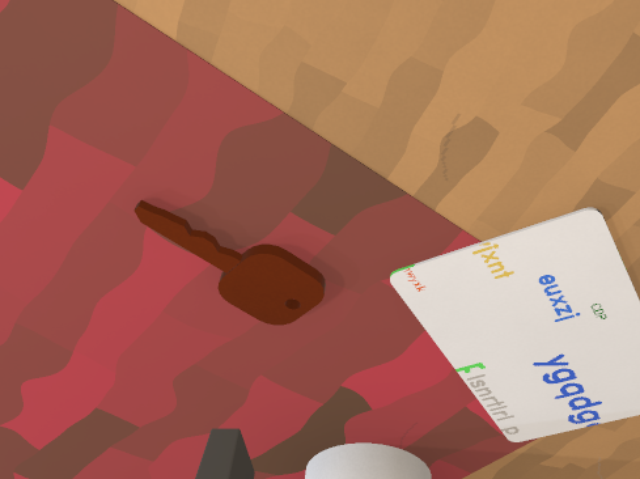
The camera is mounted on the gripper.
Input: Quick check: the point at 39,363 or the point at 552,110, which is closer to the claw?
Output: In the comparison of the point at 39,363 and the point at 552,110, the gripper's nearest is the point at 552,110.
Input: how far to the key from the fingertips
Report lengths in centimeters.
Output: The key sits 7.5 cm from the gripper's fingertips.
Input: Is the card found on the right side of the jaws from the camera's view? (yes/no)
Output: Yes
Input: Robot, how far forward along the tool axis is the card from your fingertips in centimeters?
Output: Projected onto the approach axis, the distance from the fingertips to the card comes to 5.3 cm.
